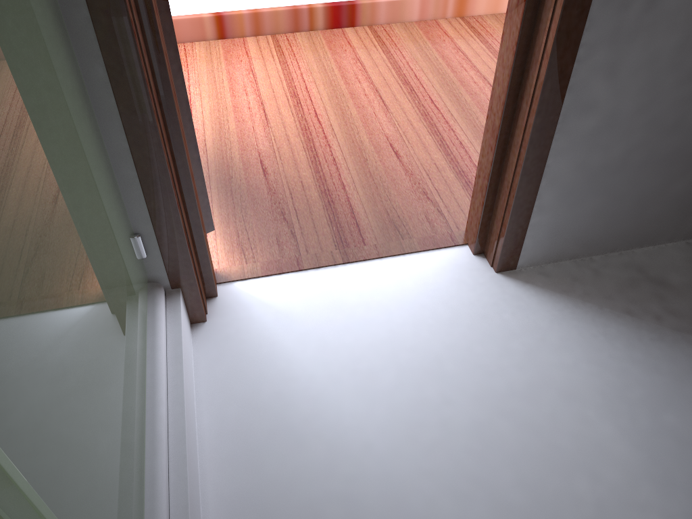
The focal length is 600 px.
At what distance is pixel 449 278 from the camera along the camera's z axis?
1.56m

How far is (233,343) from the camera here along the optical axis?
1.41 m

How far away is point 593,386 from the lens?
4.34 feet

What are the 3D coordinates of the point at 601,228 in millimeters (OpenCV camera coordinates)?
(660, -81, 1547)

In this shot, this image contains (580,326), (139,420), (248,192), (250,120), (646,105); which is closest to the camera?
(139,420)

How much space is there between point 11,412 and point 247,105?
1802 mm

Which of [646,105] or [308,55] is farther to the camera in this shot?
[308,55]

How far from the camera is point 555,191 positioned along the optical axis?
1417 mm

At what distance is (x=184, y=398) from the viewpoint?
3.79 feet

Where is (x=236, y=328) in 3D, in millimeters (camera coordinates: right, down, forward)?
(-262, 166, 1439)

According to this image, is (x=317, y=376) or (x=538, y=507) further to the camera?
(x=317, y=376)

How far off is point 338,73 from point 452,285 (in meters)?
1.17

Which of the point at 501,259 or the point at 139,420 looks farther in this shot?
the point at 501,259

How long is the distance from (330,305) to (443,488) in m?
0.52

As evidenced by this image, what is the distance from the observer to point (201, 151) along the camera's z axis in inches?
77.4

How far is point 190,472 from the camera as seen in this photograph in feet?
3.51

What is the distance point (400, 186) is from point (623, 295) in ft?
2.28

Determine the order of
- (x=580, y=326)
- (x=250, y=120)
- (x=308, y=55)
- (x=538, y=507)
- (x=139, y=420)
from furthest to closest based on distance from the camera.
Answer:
(x=308, y=55) > (x=250, y=120) > (x=580, y=326) > (x=538, y=507) > (x=139, y=420)

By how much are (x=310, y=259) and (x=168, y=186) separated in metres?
0.52

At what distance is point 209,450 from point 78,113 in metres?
0.69

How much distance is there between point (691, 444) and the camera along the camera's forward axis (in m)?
1.22

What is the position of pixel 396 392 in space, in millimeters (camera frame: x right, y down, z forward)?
(110, 291, 1312)

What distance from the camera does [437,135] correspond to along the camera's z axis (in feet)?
6.68
